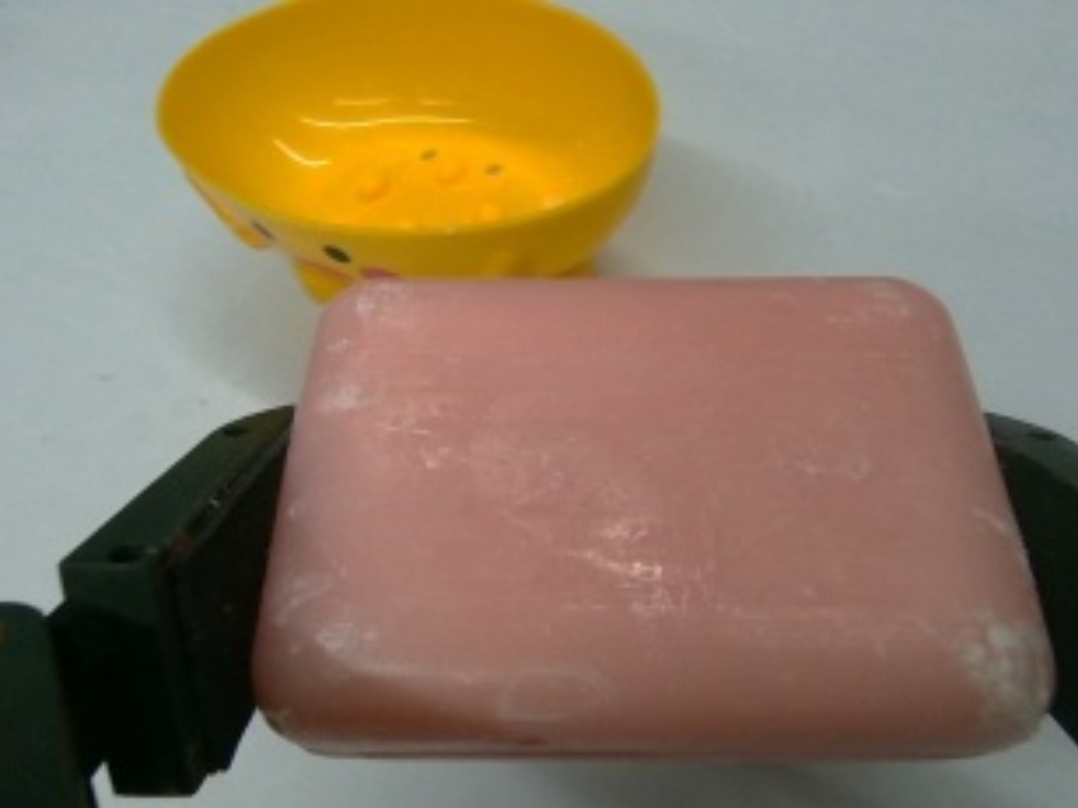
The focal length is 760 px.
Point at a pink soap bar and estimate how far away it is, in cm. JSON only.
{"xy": [649, 543], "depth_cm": 6.9}
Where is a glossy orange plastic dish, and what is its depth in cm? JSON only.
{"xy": [411, 138], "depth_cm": 20.2}
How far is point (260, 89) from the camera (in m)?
0.196
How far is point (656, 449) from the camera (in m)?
0.074
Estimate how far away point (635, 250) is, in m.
0.202
